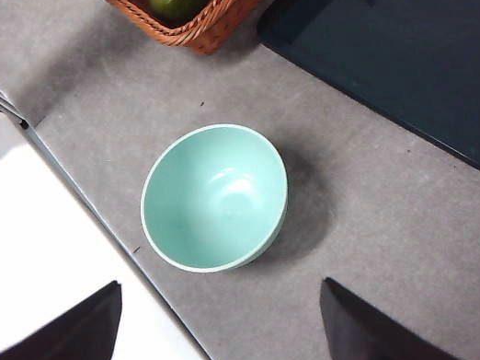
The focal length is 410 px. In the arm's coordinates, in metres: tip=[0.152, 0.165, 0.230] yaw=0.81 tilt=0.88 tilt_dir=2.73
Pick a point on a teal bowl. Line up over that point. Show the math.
Teal bowl: pixel (213, 197)
Where the gripper would land: (330, 351)
Error right in the image ≈ -0.085 m
Error up in the image ≈ 0.127 m
Image right, in the arm's axes = (cos(yaw), sin(yaw)) = (cos(0.81), sin(0.81)) = (0.689, 0.724)
Image up, in the arm's axes = (-sin(yaw), cos(yaw)) = (-0.724, 0.689)
Move = error right × image right + error up × image up = -0.085 × (0.689, 0.724) + 0.127 × (-0.724, 0.689) = (-0.151, 0.026) m
New position = tip + move = (0.152, 0.165) + (-0.151, 0.026) = (0.001, 0.191) m
Length of the move = √((-0.151)² + 0.026²) = 0.153 m
Lined up before moving (within 0.02 m)? 0.153 ≥ 0.02, so no
